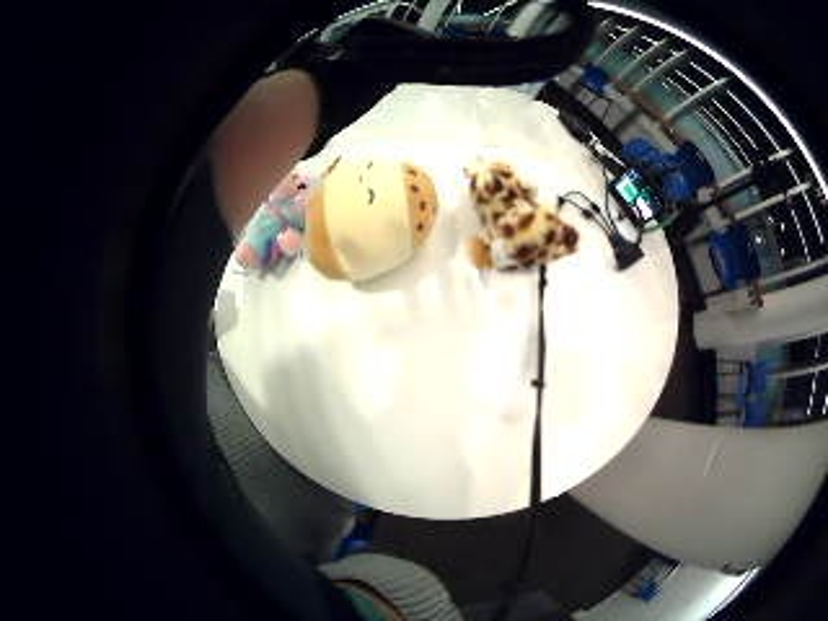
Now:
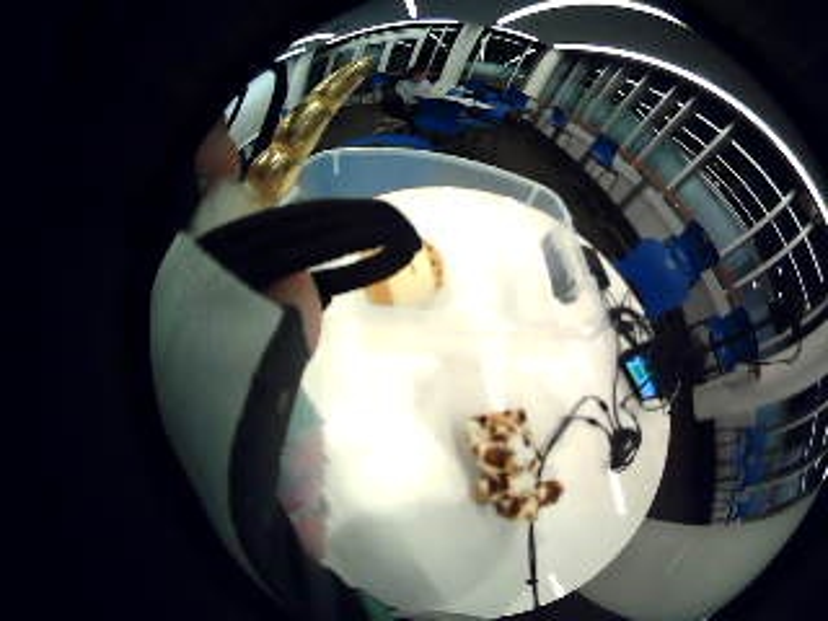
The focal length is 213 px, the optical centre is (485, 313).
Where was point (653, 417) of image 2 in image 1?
[655, 252]
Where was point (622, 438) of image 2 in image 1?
[622, 244]
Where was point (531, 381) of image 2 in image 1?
[519, 163]
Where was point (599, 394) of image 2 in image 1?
[591, 198]
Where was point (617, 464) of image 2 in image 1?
[622, 263]
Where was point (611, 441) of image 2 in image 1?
[612, 243]
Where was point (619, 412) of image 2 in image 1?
[615, 222]
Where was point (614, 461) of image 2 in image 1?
[623, 262]
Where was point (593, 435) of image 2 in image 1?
[593, 231]
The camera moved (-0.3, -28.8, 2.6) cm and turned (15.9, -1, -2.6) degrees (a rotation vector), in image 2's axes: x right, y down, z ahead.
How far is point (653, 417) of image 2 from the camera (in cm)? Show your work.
In image 1: (655, 252)
Lens distortion: too large to triangulate
Estimated depth ≈ 38.7 cm
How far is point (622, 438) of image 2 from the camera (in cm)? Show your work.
In image 1: (622, 244)
Lens distortion: too large to triangulate
Estimated depth ≈ 33.3 cm
